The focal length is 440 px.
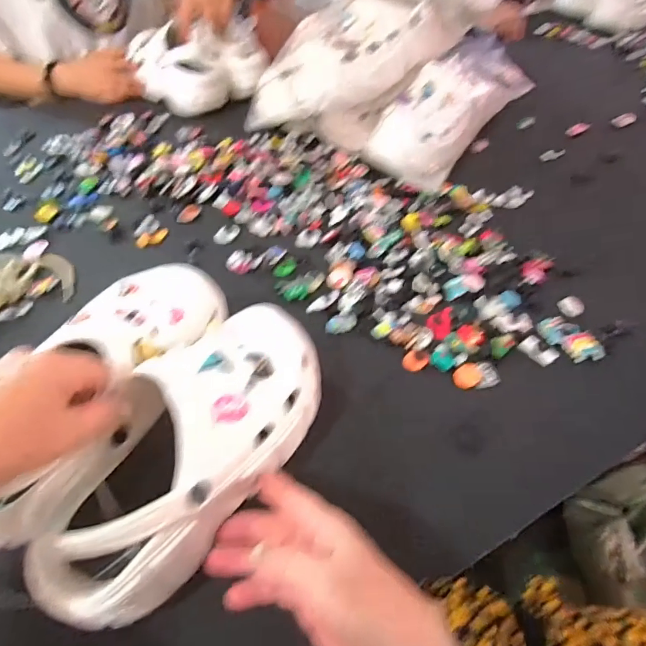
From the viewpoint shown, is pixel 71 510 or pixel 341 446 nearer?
pixel 71 510

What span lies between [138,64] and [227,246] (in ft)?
1.62

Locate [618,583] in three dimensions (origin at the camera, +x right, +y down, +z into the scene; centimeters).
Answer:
(41.8, 36.6, 62.8)

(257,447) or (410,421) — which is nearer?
(257,447)

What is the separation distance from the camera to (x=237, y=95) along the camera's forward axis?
0.81 m

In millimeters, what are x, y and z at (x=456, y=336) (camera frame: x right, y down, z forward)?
(144, 13, 469)

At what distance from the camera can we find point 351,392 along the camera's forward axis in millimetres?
448

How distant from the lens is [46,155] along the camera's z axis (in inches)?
28.25

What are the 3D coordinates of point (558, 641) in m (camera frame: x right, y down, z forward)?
(0.130, 0.174, 0.249)

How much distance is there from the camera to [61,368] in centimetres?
28.6

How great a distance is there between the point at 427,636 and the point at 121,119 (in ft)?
2.80

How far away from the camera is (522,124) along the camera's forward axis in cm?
78.1

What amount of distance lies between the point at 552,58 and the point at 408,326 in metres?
1.06

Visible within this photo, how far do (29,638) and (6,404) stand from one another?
0.25 m

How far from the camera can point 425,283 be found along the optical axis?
1.658 ft

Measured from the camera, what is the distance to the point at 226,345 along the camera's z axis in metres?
0.36

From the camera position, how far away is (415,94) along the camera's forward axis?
63.8 cm

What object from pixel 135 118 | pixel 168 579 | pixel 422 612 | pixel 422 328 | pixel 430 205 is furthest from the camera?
pixel 135 118

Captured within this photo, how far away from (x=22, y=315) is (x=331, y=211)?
0.39 m

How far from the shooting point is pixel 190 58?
767 millimetres

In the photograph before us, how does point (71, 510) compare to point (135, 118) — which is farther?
point (135, 118)

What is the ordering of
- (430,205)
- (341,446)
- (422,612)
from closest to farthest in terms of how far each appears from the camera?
(422,612)
(341,446)
(430,205)

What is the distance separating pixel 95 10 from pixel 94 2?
0.050 ft
